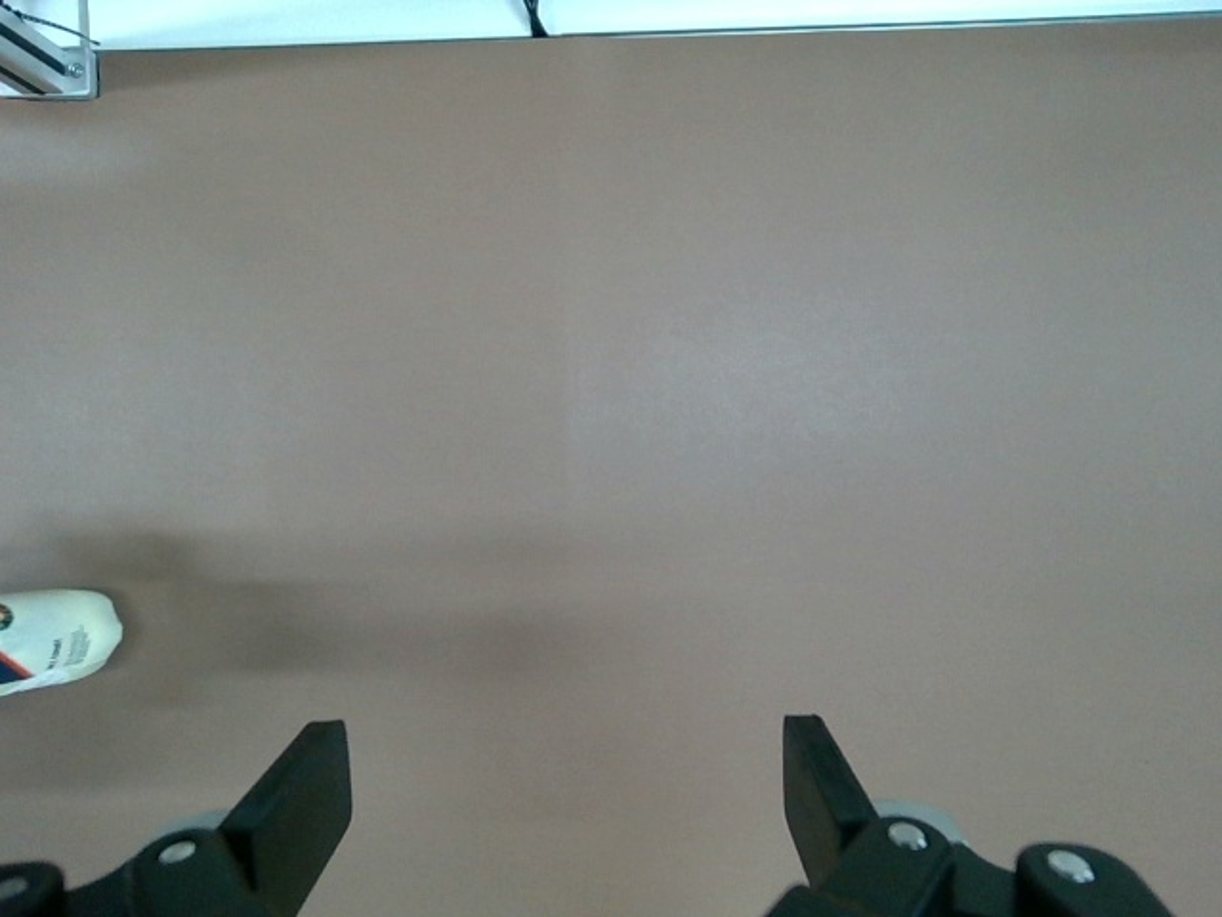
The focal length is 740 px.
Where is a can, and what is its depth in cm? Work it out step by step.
Position in the image: (58, 640)
Edge pixels: (57, 591), (63, 683)
Apparent size = √((63 - 57)² + (683 - 591)²) = 92 px
Physical size ≈ 7.1 cm
Distance = focal length · physical size / apparent size = 740 · 7.1 / 92 = 57.1 cm
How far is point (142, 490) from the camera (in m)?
0.644
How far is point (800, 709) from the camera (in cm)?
63.1
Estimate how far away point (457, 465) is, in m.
0.635
